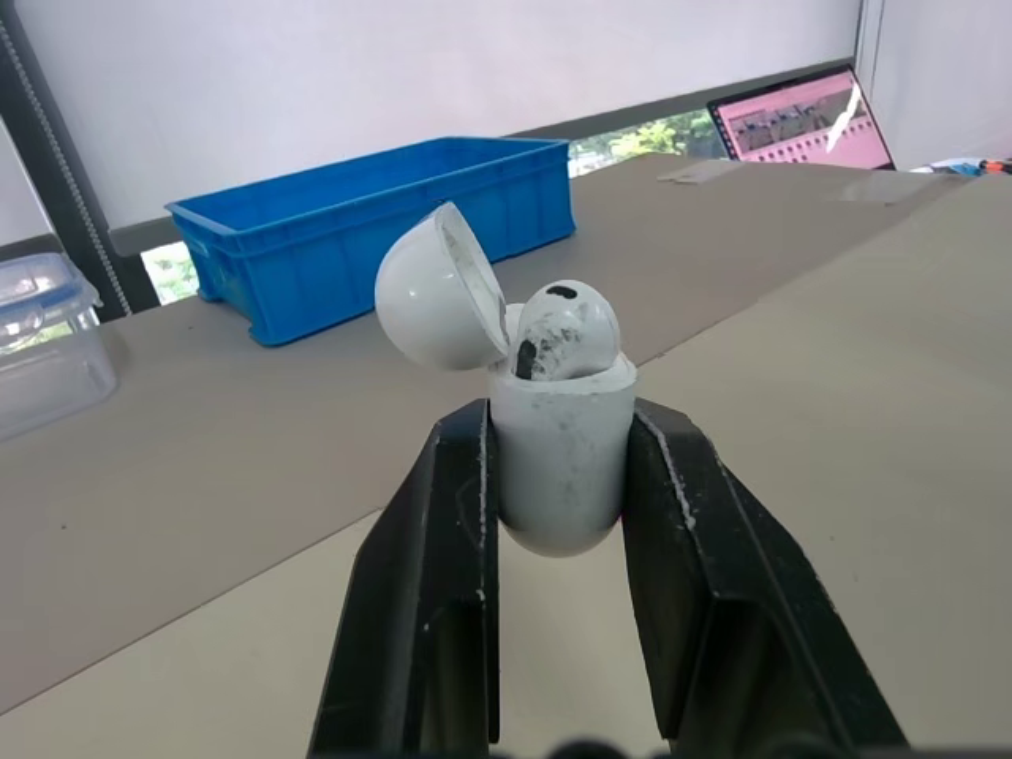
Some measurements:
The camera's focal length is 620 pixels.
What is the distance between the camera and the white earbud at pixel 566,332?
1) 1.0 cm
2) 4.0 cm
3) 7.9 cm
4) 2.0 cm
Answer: 3) 7.9 cm
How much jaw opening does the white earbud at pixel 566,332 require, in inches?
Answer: 0.5 in
